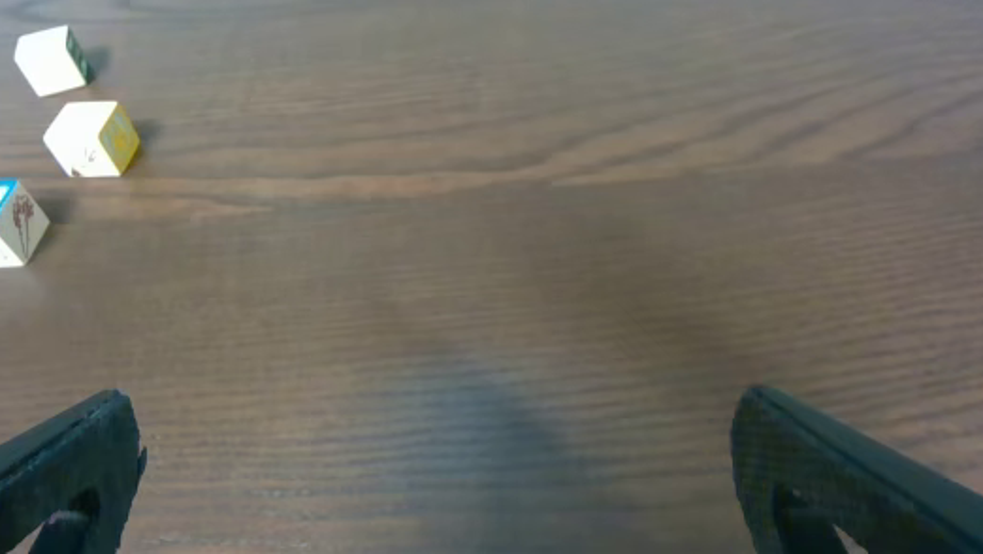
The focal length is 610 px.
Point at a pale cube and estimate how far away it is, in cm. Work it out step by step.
Location: (48, 55)
Edge pixels: (44, 31), (60, 91)
Apparent span = sqrt((60 - 44)^2 + (91 - 31)^2) = 62 px
Real span ≈ 3.7 cm
Depth = focal length * real span / apparent span = 610 * 3.7 / 62 = 36.4 cm
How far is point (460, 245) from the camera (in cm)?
27.8
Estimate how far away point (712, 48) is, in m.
0.364
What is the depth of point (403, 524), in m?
0.200
